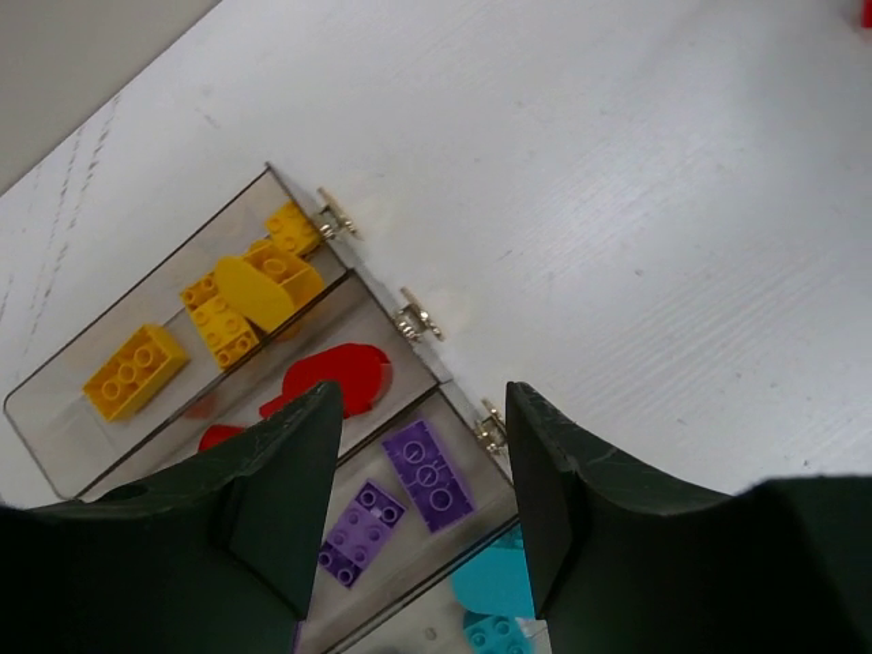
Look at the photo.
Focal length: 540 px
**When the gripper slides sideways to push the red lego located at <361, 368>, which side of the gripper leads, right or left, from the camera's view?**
Left

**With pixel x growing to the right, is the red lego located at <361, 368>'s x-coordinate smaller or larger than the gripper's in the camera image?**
Smaller

